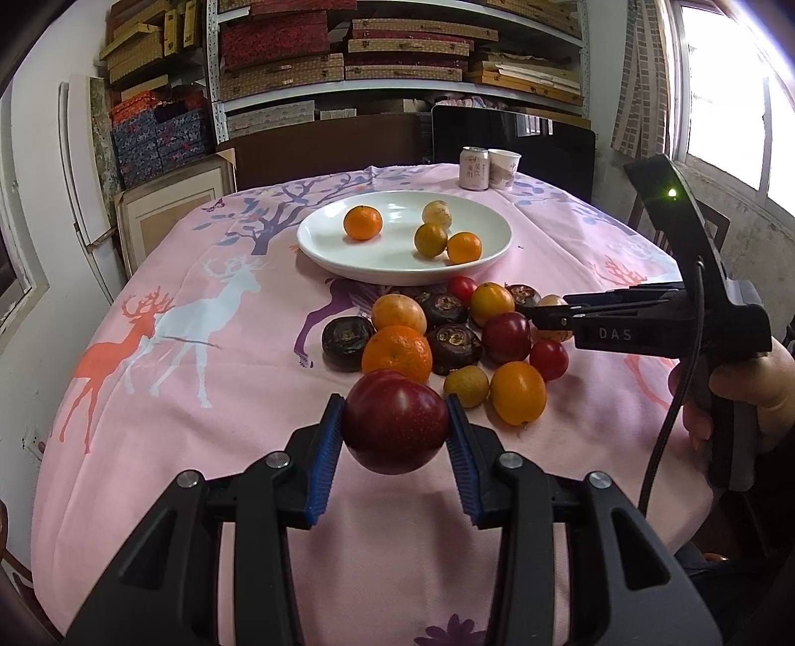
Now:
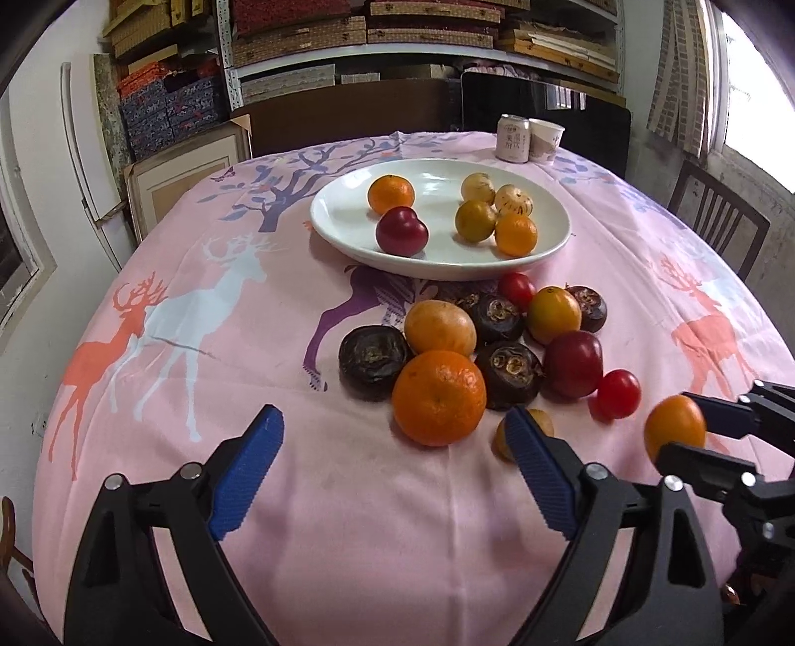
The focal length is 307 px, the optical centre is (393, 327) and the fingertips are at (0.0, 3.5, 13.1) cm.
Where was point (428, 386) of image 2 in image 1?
[386, 347]
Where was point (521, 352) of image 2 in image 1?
[461, 330]
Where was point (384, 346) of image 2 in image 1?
[356, 329]
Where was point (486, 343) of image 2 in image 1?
[435, 326]
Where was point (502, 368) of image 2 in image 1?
[446, 341]
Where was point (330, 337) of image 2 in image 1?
[315, 330]
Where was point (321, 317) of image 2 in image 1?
[307, 316]
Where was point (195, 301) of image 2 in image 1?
[200, 308]
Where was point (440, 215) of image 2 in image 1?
[403, 237]
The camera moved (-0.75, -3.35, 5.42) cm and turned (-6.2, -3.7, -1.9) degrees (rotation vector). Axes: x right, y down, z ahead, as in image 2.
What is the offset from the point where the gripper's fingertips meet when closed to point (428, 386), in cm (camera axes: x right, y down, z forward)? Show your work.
In image 1: (386, 347)
Lens distortion: small
With the camera's turn undone = (386, 347) rotated by (6.2, 3.7, 1.9) degrees = (406, 314)
Parallax in y = 314 - 386 = -72 px
Pixels from centre = 314 - 327 = -13 px
Depth = (focal length × move down - pixels from centre × move ahead) / parallax = (307 × (-3.35) - (-13) × 5.42) / (-72) = (-1028.45 - (-70.46)) / (-72) = -957.99 / (-72) = 13.3 cm
Right of the camera = (x - centre x) × depth / focal length = (428 - 393) × 13.3 / 307 = 1.5 cm
Down from the camera = (y - centre y) × depth / focal length = (386 - 327) × 13.3 / 307 = 2.6 cm
Offset = (right, down, depth) - fingertips = (1.5, 2.6, 13.3) - (0.0, 3.5, 13.1) = (1.5, -0.9, 0.2) cm
Between the fingers? yes
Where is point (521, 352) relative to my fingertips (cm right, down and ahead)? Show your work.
In image 1: (461, 330)
Lens distortion: small
With the camera's turn undone = (461, 330) rotated by (6.2, 3.7, 1.9) degrees = (483, 299)
Parallax in y = 299 - 352 = -53 px
Pixels from centre = 299 - 327 = -28 px
Depth = (focal length × move down - pixels from centre × move ahead) / parallax = (307 × (-3.35) - (-28) × 5.42) / (-53) = (-1028.45 - (-151.76)) / (-53) = -876.69 / (-53) = 16.5 cm
Right of the camera ≈ 7.4 cm
Down from the camera ≈ 1.5 cm
Offset = (right, down, depth) - fingertips = (7.4, 1.5, 16.5) - (0.0, 3.5, 13.1) = (7.4, -2.0, 3.4) cm
Between the fingers? no
